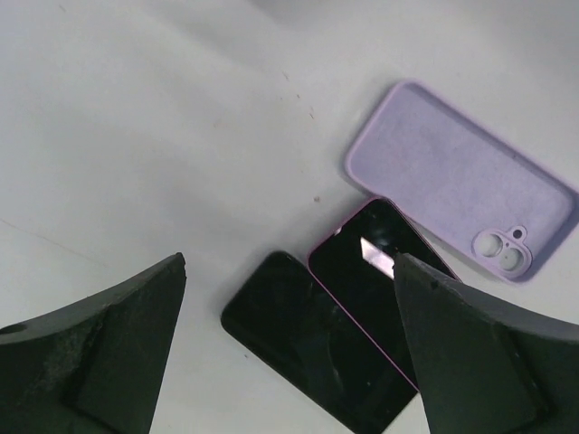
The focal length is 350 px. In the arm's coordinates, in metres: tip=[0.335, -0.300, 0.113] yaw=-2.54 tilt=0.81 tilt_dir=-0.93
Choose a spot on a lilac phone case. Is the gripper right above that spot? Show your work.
Lilac phone case: pixel (461, 176)
Where the gripper would land: (296, 234)
Error right in the picture ≈ 0.112 m
Error up in the picture ≈ 0.040 m
Picture right, in the arm's axes = (cos(yaw), sin(yaw)) = (cos(-2.54), sin(-2.54)) = (-0.824, -0.566)
Picture up, in the arm's axes = (-sin(yaw), cos(yaw)) = (0.566, -0.824)
Move = error right × picture right + error up × picture up = 0.112 × (-0.824, -0.566) + 0.040 × (0.566, -0.824) = (-0.070, -0.096) m
Goal = tip + move = (0.335, -0.300) + (-0.070, -0.096) = (0.265, -0.396) m
Length of the move = √((-0.070)² + (-0.096)²) = 0.119 m
Lined up (within 0.02 m)? 0.119 ≥ 0.02, so no
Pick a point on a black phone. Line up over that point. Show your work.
Black phone: pixel (308, 353)
Where the gripper would land: (296, 234)
Error right in the picture ≈ 0.008 m
Error up in the picture ≈ -0.084 m
Picture right, in the arm's axes = (cos(yaw), sin(yaw)) = (cos(-2.54), sin(-2.54)) = (-0.824, -0.566)
Picture up, in the arm's axes = (-sin(yaw), cos(yaw)) = (0.566, -0.824)
Move = error right × picture right + error up × picture up = 0.008 × (-0.824, -0.566) + (-0.084) × (0.566, -0.824) = (-0.054, 0.065) m
Goal = tip + move = (0.335, -0.300) + (-0.054, 0.065) = (0.281, -0.235) m
Length of the move = √((-0.054)² + 0.065²) = 0.085 m
Lined up already (within 0.02 m)? 0.085 ≥ 0.02, so no
